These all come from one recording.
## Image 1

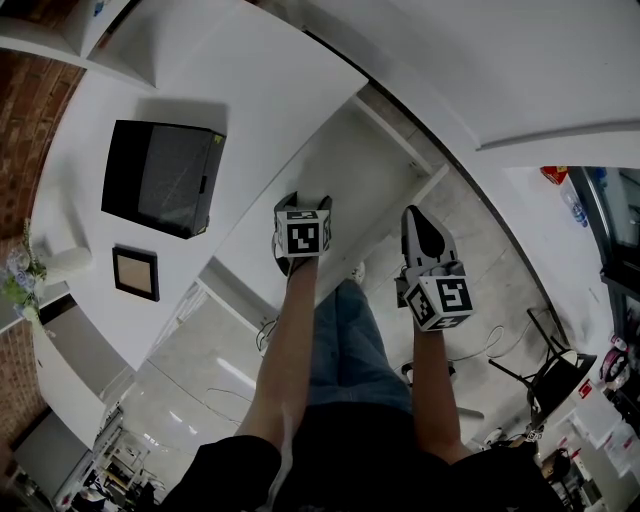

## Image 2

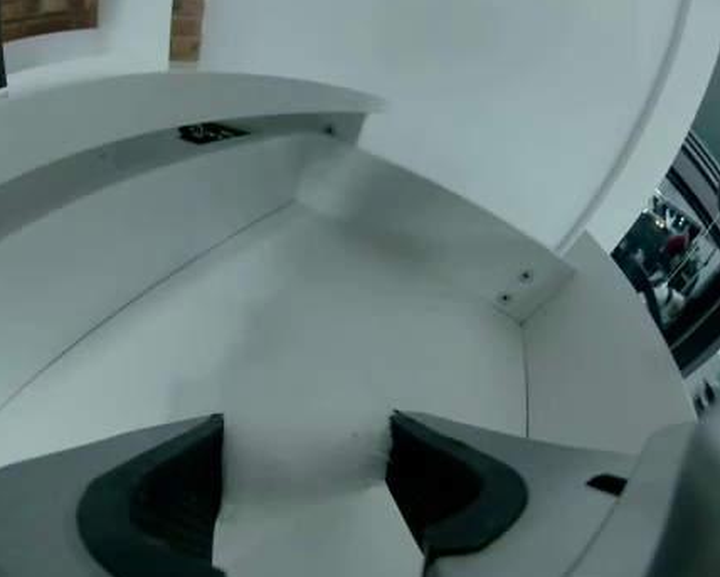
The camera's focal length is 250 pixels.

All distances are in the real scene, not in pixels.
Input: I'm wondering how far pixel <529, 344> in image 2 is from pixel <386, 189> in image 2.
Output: 211 mm
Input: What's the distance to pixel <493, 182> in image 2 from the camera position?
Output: 500 mm
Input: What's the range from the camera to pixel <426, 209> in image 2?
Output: 237 mm
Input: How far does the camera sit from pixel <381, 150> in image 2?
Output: 535 mm
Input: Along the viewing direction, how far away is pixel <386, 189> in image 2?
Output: 236 mm
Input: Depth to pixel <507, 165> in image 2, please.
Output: 472 mm
